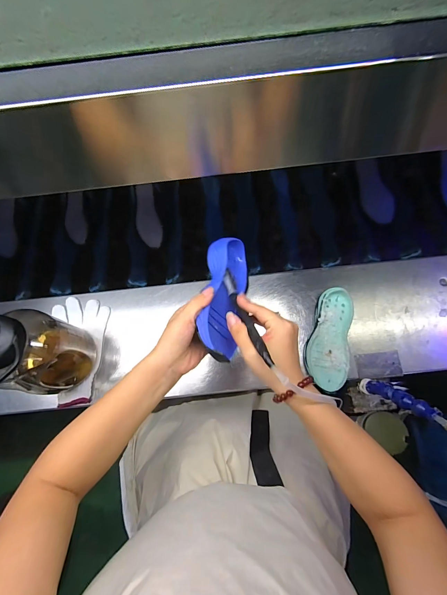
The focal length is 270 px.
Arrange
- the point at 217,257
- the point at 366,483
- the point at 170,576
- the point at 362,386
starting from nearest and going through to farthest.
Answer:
the point at 170,576, the point at 366,483, the point at 217,257, the point at 362,386

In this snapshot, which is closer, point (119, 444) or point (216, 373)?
point (119, 444)

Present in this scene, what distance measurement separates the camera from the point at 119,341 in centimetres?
55.8

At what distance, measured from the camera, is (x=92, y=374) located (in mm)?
529

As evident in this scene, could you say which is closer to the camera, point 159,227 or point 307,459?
point 307,459

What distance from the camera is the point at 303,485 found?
383 millimetres

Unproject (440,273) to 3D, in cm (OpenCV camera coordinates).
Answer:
(47.1, -5.1, 59.0)

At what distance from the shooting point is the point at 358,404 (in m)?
0.559

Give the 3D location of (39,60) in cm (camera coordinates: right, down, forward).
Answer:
(-15.9, -20.6, 23.6)

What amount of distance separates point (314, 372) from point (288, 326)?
0.826 feet

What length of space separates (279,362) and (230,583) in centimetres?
18.3

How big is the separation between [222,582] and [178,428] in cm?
31.6

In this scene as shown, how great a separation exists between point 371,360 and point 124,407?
1.501 feet

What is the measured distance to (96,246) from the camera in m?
0.679

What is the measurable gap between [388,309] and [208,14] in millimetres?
552

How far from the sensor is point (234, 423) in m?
0.425

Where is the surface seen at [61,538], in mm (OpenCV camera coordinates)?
(-149, 222, 250)

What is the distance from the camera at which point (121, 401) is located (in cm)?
31.5

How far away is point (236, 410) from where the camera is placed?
0.469 m

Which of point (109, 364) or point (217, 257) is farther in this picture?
point (109, 364)

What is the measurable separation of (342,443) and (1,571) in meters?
0.313

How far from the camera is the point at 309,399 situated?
29.3 centimetres

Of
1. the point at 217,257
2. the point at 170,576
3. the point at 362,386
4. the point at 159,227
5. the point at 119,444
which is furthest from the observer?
the point at 159,227
